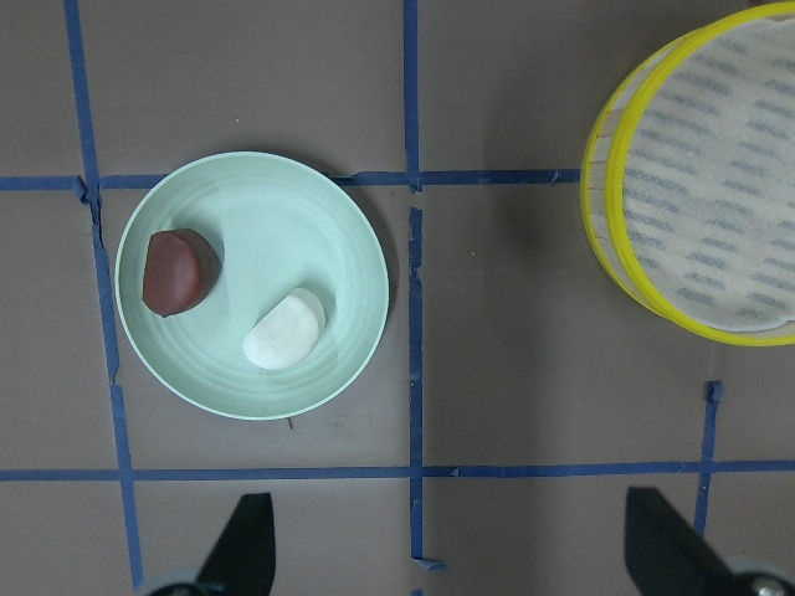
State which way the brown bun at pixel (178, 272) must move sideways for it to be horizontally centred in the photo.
Right
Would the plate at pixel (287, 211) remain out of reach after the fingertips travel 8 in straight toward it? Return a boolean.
True
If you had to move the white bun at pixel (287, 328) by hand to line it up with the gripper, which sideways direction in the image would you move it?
Right
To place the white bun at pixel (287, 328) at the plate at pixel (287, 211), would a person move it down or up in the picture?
Up
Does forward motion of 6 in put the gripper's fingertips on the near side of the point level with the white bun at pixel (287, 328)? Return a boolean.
True
